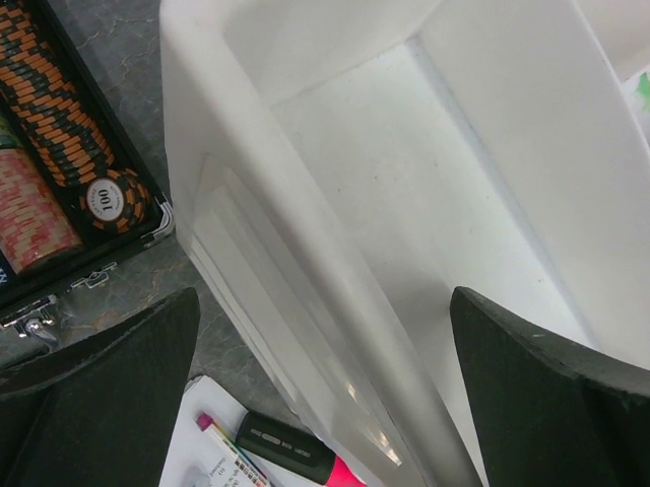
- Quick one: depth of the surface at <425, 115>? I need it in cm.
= 15.7
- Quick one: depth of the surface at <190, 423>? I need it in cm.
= 30.3
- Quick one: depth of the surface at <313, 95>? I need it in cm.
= 14.8
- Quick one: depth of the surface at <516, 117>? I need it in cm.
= 14.8
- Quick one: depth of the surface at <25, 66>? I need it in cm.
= 26.7
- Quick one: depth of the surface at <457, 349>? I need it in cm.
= 14.2
